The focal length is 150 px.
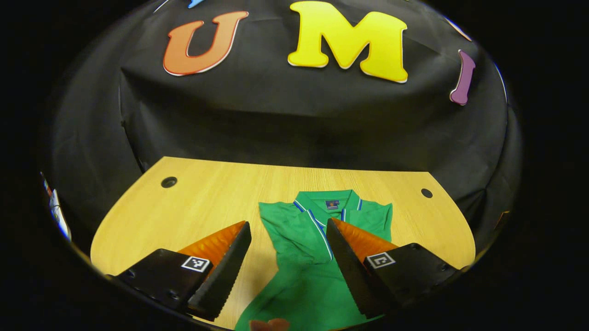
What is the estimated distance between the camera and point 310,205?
1.052 ft

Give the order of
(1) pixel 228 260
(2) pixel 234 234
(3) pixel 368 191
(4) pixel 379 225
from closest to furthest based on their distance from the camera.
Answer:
(1) pixel 228 260 → (2) pixel 234 234 → (4) pixel 379 225 → (3) pixel 368 191

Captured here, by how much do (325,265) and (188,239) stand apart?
0.270 m

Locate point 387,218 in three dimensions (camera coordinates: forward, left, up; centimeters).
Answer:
(30.0, -24.0, -14.8)

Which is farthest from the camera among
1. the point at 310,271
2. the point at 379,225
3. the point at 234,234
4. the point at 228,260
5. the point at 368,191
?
the point at 368,191

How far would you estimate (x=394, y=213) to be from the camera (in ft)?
1.062

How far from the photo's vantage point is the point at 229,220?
270 mm

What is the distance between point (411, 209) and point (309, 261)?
369 mm

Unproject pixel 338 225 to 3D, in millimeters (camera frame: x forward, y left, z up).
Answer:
(127, -43, -63)

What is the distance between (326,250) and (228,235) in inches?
7.81

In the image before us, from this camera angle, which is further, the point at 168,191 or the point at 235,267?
the point at 168,191

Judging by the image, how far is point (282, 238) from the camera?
25.0cm

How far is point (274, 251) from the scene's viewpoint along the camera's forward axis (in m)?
0.231

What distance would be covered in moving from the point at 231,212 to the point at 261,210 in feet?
0.222

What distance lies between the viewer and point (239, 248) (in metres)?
0.096

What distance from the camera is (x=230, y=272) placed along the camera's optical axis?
0.067 metres

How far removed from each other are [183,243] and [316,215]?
0.979ft

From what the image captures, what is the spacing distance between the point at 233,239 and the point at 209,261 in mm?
37

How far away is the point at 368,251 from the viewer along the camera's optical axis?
77 millimetres

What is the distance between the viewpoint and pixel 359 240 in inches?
3.75

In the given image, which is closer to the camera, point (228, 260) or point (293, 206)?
point (228, 260)

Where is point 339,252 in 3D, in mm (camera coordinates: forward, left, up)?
(100, -39, -81)

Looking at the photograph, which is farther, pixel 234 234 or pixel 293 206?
pixel 293 206
